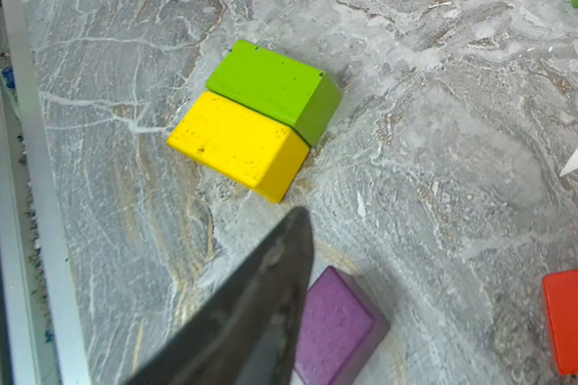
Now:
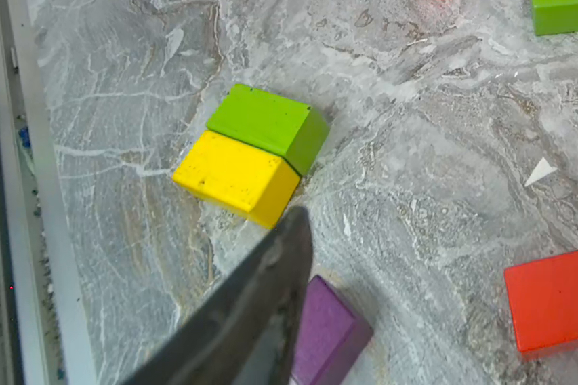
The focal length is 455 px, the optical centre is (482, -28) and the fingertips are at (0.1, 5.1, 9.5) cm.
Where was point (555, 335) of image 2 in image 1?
out of view
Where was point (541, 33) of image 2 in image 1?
out of view
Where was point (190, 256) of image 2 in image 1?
[188, 226]
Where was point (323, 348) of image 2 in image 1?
[338, 351]
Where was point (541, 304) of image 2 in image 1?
out of view
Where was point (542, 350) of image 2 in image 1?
out of view
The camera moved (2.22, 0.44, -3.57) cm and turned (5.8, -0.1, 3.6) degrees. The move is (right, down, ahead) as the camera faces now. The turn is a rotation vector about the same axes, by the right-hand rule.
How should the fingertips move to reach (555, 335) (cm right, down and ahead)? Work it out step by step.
In image 1: out of view, so can't triangulate
Depth by eye ≈ 18.7 cm
Right of the camera ≈ 3.0 cm
Down from the camera ≈ 13.9 cm
From the fingertips = (right, down, depth) - fingertips = (3.0, 13.9, 18.7) - (0.1, 5.1, 9.5) = (2.9, 8.8, 9.2) cm
Between the fingers? no
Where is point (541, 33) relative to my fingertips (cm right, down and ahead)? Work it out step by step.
In image 1: out of view, so can't triangulate
Depth by eye ≈ 31.8 cm
Right of the camera ≈ 4.1 cm
Down from the camera ≈ 4.0 cm
From the fingertips = (right, down, depth) - fingertips = (4.1, 4.0, 31.8) - (0.1, 5.1, 9.5) = (4.0, -1.1, 22.3) cm
Between the fingers? no
